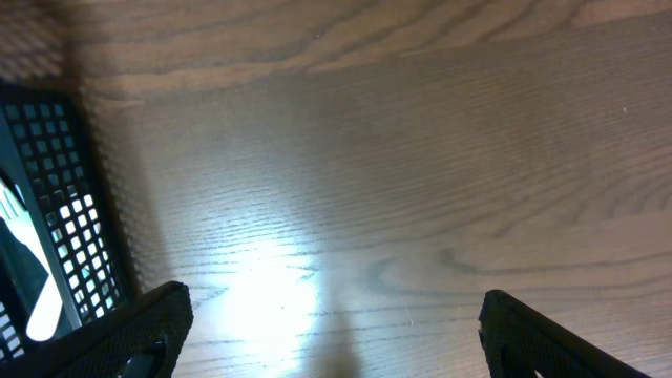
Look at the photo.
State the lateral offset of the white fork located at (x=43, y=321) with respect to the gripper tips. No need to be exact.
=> Laterally, the white fork located at (x=43, y=321) lies away from the gripper tips by 0.27 meters to the left.
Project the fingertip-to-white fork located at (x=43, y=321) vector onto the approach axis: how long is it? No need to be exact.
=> The along-axis distance from the fingertips to the white fork located at (x=43, y=321) works out to 0.16 meters.
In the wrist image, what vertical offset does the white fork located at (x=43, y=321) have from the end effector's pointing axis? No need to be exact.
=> Measured in the wrist cam image, the white fork located at (x=43, y=321)'s vertical distance from the end effector's aim line is 0.17 meters down.
